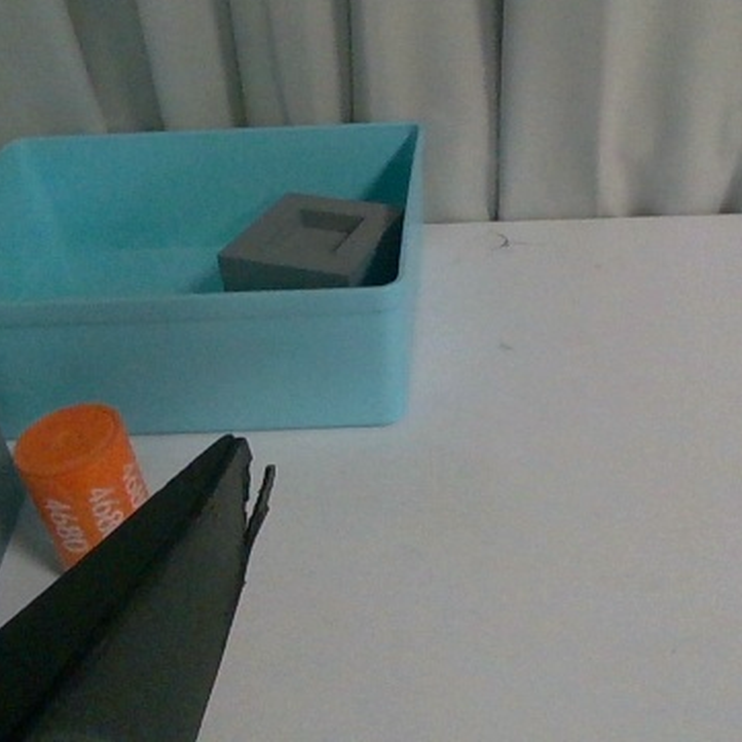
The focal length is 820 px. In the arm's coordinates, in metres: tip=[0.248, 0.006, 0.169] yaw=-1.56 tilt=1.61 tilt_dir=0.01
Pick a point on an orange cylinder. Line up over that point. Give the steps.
Orange cylinder: pixel (77, 463)
Going straight down, the gripper lands: below the picture
Gap right in the picture ~ -0.189 m
Gap up in the picture ~ 0.190 m
Picture right, in the arm's axes = (cos(yaw), sin(yaw)) = (cos(-1.56), sin(-1.56)) = (0.011, -1.000)
Picture up, in the arm's axes = (-sin(yaw), cos(yaw)) = (1.000, 0.011)
Move = gap right * picture right + gap up * picture up = -0.189 * (0.011, -1.000) + 0.190 * (1.000, 0.011) = (0.188, 0.191) m
Target = tip + move = (0.248, 0.006) + (0.188, 0.191) = (0.436, 0.197) m
Length of the move = sqrt(0.188**2 + 0.191**2) = 0.268 m
Lined up to begin with (within 0.02 m)? 0.268 >= 0.02, so no
